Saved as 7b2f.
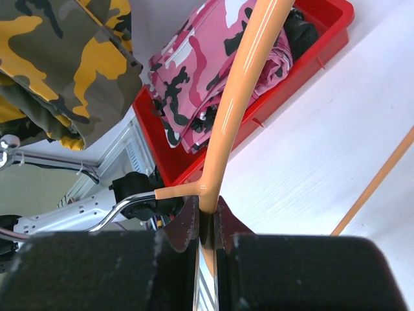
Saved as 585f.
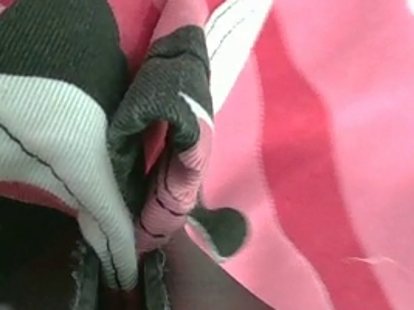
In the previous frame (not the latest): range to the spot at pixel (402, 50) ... 367 mm
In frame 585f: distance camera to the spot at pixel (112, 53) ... 111 mm
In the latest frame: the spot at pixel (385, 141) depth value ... 197 mm
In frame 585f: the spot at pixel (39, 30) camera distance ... 104 mm
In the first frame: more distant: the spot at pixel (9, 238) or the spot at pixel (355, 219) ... the spot at pixel (9, 238)
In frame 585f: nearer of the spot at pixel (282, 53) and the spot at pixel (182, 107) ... the spot at pixel (182, 107)
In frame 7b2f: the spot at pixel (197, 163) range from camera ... 477 mm
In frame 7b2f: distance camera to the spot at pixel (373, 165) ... 366 mm
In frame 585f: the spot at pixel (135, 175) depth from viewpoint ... 106 mm
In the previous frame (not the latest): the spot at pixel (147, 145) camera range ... 703 mm
